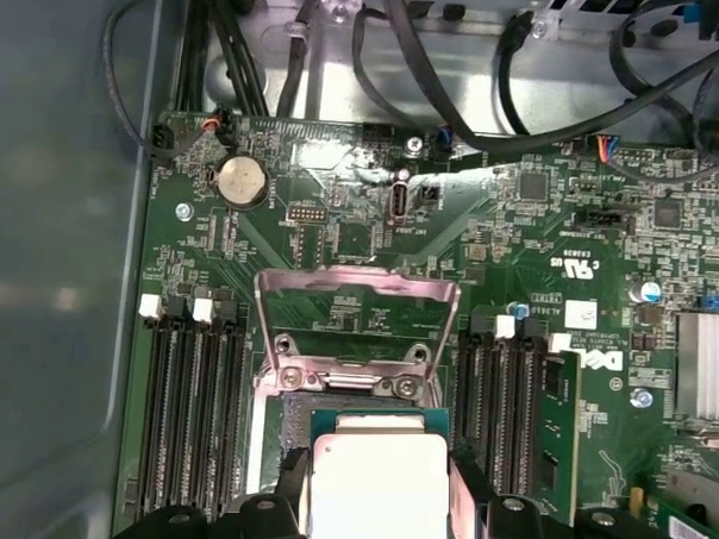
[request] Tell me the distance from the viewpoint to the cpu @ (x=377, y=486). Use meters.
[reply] 0.149 meters
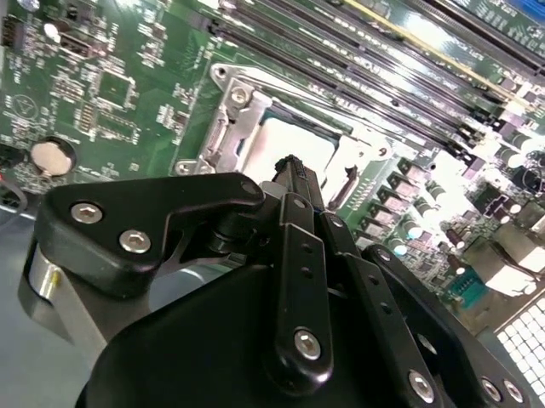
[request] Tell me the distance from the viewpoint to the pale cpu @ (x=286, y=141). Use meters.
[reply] 0.175 meters
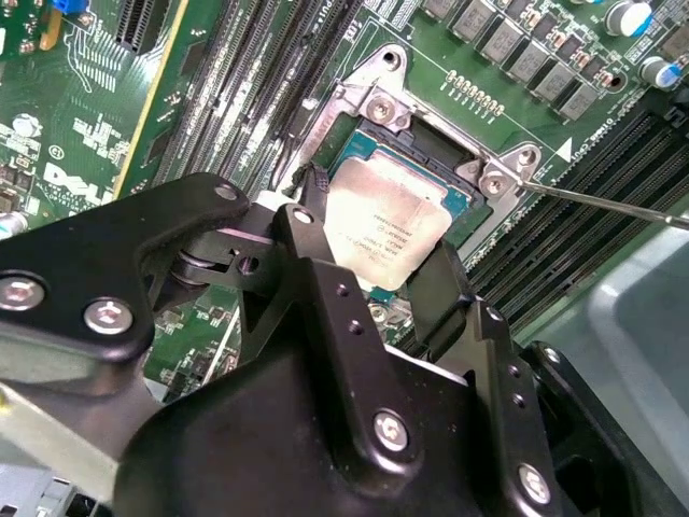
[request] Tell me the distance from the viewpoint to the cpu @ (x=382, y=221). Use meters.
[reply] 0.150 meters
